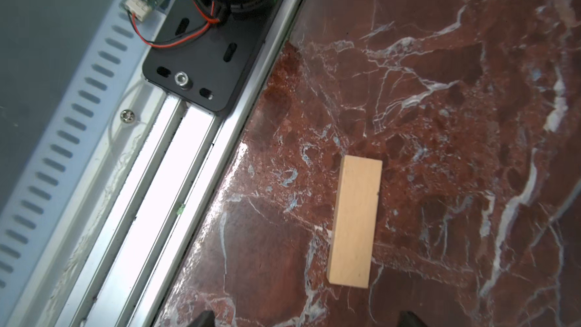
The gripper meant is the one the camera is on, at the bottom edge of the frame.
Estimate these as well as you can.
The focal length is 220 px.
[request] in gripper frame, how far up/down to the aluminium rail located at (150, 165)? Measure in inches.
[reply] You'd move 1.2 in up.
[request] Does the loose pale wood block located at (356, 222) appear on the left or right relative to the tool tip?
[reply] Right, that's it.
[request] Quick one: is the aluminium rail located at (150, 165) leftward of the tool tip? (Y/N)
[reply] Y
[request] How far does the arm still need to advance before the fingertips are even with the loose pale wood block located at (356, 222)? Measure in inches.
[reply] 3.0 in from the fingertips.
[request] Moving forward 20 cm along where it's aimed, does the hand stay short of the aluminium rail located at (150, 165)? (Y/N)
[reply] N
